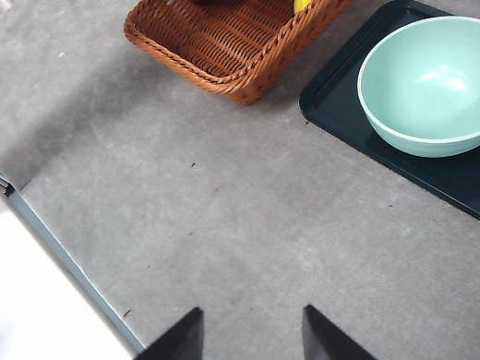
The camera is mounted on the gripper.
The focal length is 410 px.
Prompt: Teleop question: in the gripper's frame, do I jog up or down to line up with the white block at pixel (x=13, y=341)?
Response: Down

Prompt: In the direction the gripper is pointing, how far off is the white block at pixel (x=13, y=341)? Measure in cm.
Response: Around 22.8 centimeters

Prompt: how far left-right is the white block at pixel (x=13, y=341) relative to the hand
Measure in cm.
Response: Left: 22.8 centimeters

